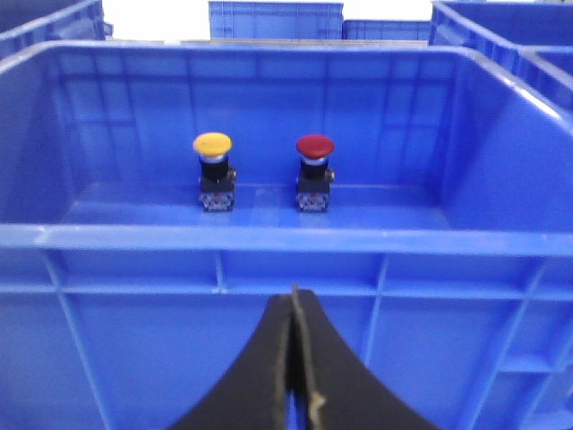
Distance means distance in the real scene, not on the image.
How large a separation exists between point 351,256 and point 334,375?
99 mm

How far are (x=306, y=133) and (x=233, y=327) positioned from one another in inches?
11.13

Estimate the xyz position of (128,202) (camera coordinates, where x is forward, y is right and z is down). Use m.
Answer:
(0.449, -0.165, -0.003)

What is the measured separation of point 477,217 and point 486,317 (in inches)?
7.54

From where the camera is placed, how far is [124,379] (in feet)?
0.710

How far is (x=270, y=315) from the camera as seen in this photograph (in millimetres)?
98

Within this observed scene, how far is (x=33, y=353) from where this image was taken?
20.5 cm

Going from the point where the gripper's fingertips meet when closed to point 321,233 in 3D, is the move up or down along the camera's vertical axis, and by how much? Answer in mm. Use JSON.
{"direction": "up", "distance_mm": 21}

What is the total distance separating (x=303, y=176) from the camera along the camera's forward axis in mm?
421

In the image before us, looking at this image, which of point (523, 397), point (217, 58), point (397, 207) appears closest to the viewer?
point (523, 397)

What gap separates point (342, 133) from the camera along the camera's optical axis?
44.5 centimetres

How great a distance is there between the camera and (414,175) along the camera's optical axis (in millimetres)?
468

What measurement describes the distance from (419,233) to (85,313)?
0.474 ft

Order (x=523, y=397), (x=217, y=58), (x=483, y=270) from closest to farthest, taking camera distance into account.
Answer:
(x=483, y=270) → (x=523, y=397) → (x=217, y=58)

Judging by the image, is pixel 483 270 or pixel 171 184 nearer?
pixel 483 270

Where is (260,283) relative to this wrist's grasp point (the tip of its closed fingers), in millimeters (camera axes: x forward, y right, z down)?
(62, -13, 0)

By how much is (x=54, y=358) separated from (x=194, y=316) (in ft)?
0.243

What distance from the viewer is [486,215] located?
35.0 centimetres

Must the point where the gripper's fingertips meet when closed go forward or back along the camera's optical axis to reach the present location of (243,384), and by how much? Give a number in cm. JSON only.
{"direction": "back", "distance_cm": 4.4}

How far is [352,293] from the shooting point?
180 millimetres

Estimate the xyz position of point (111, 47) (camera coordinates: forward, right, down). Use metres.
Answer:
(0.404, -0.164, -0.144)

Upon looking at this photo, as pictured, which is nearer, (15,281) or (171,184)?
(15,281)

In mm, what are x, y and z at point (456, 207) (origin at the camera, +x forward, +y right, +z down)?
(406, 153, 2)

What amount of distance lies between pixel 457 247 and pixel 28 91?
367 mm

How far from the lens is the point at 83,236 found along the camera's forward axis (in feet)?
0.558

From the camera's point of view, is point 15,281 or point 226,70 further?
point 226,70

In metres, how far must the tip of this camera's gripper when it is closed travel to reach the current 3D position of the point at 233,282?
0.066
